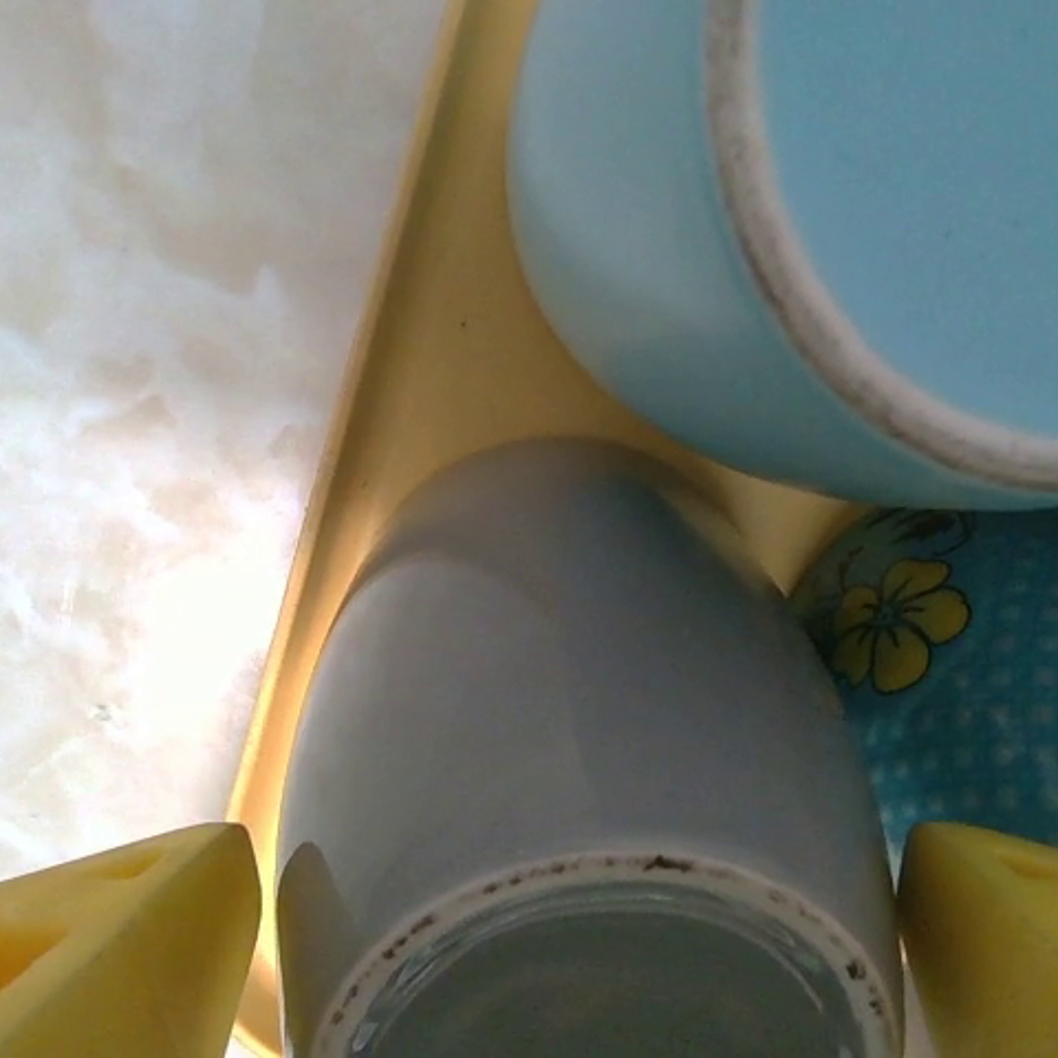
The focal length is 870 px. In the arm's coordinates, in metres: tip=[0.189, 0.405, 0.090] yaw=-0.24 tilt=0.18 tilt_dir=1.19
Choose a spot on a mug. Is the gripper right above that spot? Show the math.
Mug: pixel (583, 832)
Spot straight below the gripper: (581, 865)
Error right in the image ≈ -0.001 m
Error up in the image ≈ 0.016 m
Image right, in the arm's axes = (cos(yaw), sin(yaw)) = (cos(-0.24), sin(-0.24)) = (0.971, -0.238)
Image up, in the arm's axes = (-sin(yaw), cos(yaw)) = (0.238, 0.971)
Move = error right × image right + error up × image up = -0.001 × (0.971, -0.238) + 0.016 × (0.238, 0.971) = (0.003, 0.016) m
Goal = tip + move = (0.189, 0.405) + (0.003, 0.016) = (0.192, 0.421) m
Length of the move = √(0.003² + 0.016²) = 0.016 m
Lined up (within 0.02 m)? 0.016 < 0.02, so yes
